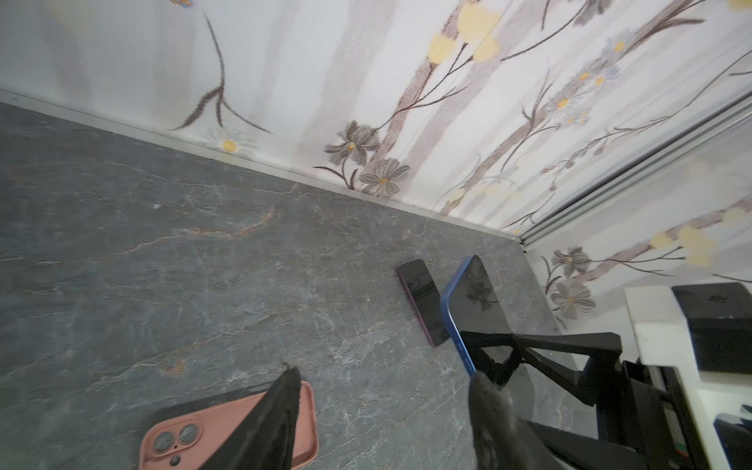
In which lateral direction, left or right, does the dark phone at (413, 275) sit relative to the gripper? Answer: right
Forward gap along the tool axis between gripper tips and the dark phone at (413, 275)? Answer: 0.345 m
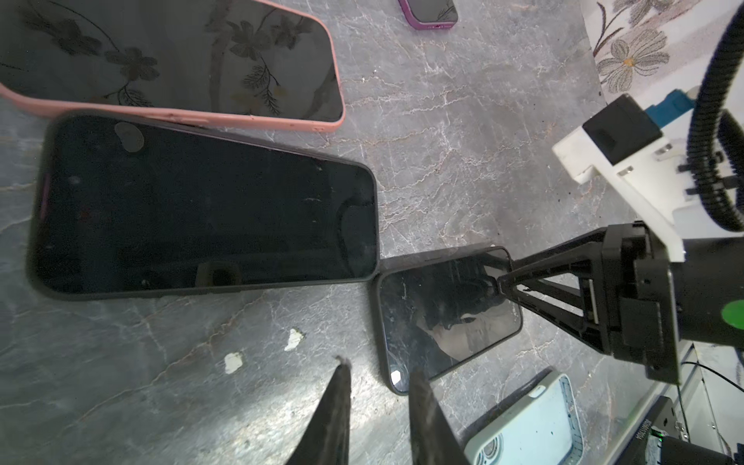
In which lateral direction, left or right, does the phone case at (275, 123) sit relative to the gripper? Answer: left
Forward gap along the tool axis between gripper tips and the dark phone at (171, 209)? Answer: 0.051 m
